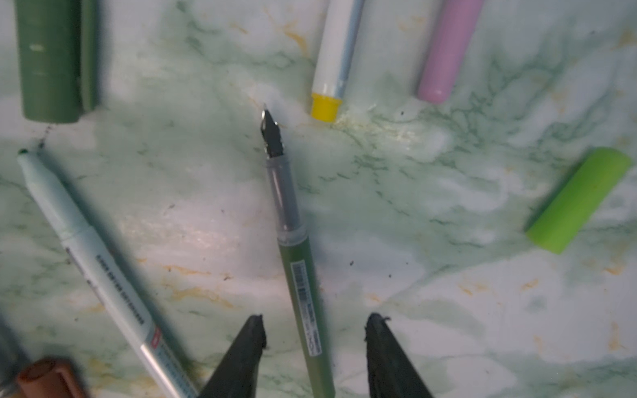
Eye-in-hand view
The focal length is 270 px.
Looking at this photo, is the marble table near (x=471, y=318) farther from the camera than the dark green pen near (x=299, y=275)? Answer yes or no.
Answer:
yes
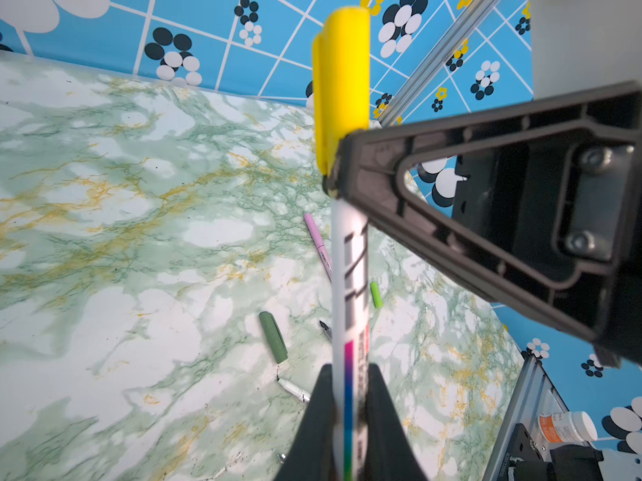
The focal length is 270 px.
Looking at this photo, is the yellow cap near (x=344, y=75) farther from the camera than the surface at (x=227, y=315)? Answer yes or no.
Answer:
no
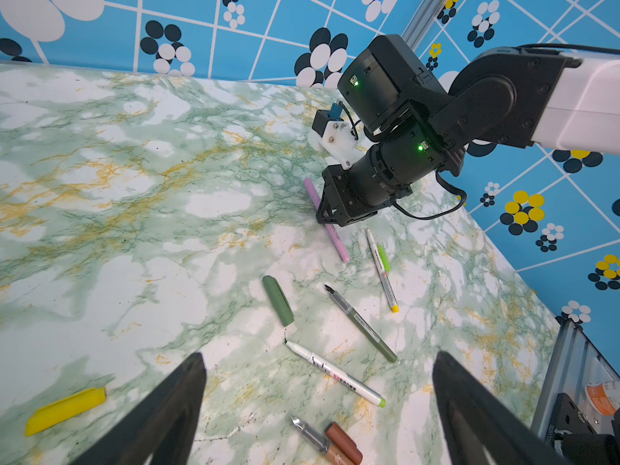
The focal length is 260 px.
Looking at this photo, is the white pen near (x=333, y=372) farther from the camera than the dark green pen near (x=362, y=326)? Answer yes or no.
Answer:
no
